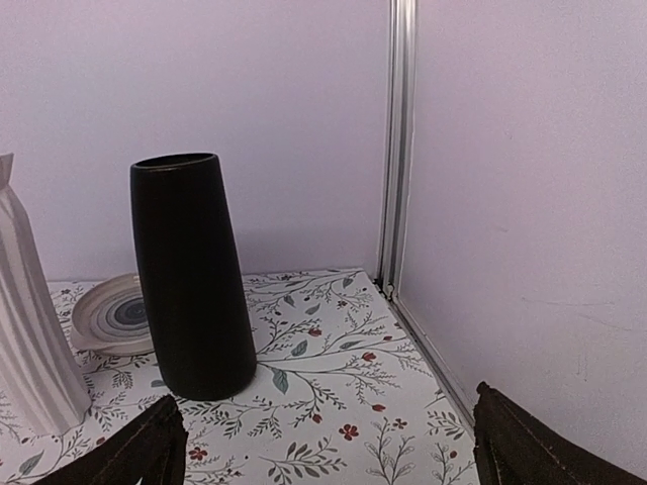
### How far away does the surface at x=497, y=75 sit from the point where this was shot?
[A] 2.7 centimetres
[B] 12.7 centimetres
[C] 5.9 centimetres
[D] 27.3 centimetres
D

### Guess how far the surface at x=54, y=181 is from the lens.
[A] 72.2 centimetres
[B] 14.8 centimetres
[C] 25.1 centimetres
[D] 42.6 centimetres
D

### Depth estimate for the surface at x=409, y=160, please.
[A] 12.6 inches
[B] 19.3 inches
B

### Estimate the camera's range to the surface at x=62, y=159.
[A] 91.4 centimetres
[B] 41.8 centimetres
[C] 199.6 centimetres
B

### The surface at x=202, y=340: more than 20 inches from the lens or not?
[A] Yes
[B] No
B

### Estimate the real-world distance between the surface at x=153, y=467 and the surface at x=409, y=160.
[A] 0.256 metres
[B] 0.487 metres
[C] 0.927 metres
B

